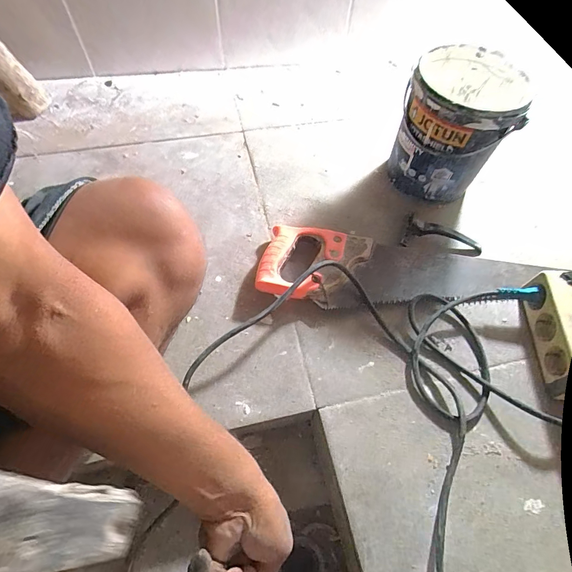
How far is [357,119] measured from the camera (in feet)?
3.593

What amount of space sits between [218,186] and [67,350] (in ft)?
1.351

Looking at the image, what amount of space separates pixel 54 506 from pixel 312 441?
34.1cm

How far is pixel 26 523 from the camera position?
0.209 m

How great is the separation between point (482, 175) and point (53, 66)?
833mm

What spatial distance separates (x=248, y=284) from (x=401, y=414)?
0.255 meters

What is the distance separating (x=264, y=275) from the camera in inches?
19.05

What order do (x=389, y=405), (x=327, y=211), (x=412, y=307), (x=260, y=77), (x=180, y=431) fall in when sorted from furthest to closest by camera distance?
(x=260, y=77) → (x=327, y=211) → (x=412, y=307) → (x=389, y=405) → (x=180, y=431)

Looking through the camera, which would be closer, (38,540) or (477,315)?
(38,540)

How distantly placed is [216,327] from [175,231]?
0.171m

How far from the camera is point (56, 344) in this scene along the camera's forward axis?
249 millimetres

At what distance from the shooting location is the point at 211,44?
0.725 metres

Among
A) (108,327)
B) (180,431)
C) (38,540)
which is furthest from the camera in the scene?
(180,431)

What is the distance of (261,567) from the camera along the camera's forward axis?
0.351 m

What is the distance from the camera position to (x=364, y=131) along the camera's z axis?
3.732ft

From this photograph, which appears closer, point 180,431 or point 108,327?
point 108,327

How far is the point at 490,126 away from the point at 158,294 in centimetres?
45.6

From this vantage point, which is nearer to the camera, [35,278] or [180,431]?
[35,278]

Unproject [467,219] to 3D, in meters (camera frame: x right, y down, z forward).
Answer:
(0.355, -0.130, 0.717)

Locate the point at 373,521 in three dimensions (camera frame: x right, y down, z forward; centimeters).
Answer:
(9.1, 24.5, 38.1)

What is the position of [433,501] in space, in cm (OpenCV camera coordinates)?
(15.8, 23.1, 39.3)

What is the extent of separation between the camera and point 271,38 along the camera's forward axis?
75.9cm

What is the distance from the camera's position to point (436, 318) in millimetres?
489
